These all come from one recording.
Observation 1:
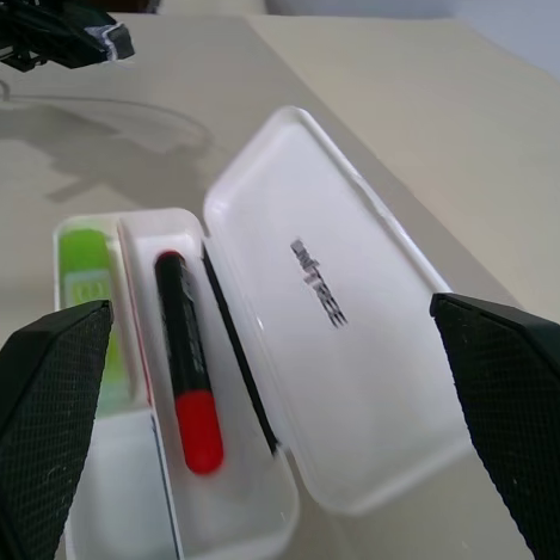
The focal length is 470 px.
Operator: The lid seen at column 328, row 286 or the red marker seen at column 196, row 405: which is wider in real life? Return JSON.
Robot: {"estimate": "lid"}
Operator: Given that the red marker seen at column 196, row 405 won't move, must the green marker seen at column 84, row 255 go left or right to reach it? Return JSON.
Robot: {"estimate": "right"}
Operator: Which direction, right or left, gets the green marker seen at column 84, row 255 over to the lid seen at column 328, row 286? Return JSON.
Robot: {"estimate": "right"}
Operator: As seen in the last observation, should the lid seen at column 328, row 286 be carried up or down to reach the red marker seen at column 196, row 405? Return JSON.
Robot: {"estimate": "down"}
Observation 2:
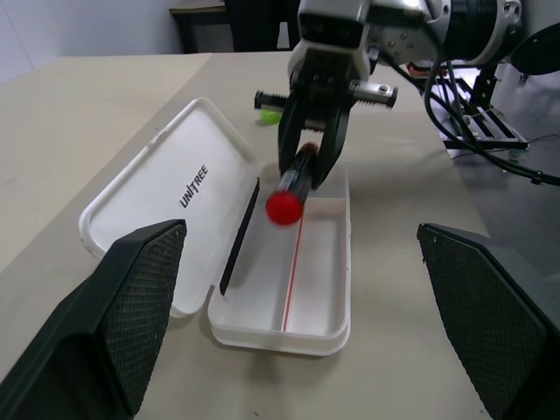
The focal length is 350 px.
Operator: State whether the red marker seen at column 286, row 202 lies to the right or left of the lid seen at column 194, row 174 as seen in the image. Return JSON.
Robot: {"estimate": "right"}
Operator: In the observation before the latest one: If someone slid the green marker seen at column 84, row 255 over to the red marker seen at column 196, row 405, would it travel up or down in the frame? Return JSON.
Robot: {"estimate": "down"}
